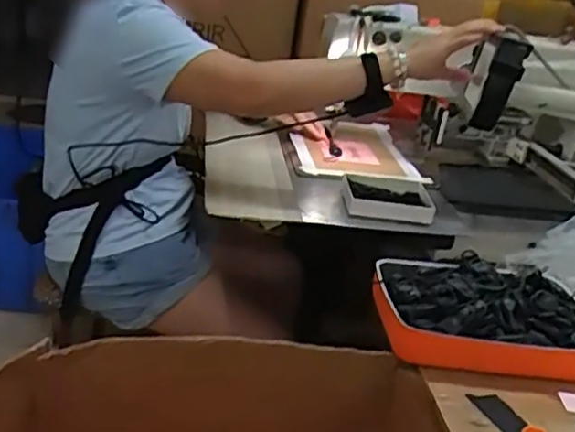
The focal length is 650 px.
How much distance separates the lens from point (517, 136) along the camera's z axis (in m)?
1.34

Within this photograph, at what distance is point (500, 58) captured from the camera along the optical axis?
87.4 centimetres

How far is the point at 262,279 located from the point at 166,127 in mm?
382

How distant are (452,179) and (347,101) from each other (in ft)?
1.26

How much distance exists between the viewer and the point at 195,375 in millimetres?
756

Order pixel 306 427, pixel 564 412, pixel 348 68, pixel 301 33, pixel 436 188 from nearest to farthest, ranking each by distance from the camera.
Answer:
1. pixel 564 412
2. pixel 306 427
3. pixel 348 68
4. pixel 436 188
5. pixel 301 33

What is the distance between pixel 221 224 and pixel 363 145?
35.3 cm

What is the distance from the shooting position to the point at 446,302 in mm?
780

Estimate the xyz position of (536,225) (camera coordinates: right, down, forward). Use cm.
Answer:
(40.1, 1.5, 106.8)

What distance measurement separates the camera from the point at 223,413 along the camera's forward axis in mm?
782

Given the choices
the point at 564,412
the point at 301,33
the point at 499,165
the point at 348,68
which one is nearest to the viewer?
the point at 564,412

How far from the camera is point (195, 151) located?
1.91m

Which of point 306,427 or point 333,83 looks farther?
point 333,83

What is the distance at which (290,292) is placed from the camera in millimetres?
1327

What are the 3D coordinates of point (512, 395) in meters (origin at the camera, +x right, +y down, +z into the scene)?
(0.248, 0.198, 0.729)

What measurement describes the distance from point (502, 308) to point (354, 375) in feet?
0.64

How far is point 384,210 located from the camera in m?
0.99

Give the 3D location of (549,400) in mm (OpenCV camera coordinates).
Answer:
(289, 203, 729)

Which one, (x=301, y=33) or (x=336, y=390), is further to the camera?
(x=301, y=33)

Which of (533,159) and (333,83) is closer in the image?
(333,83)

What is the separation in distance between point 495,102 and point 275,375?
1.503ft

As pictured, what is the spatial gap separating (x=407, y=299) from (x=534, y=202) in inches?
21.36

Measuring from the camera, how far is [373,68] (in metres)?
0.96
